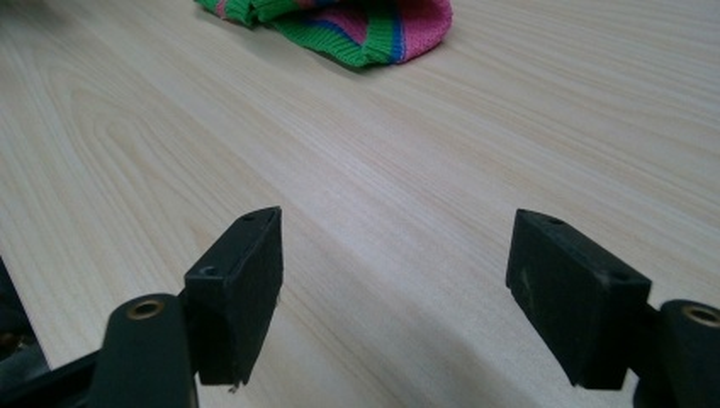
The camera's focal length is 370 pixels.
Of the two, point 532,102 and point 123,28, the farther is point 123,28.
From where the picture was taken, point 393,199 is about 16.2 cm away.
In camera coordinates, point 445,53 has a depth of 22.3 cm.
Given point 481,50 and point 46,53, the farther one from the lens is point 46,53.
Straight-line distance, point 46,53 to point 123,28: 5.5 cm.
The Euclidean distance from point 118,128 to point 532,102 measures 22.8 cm.
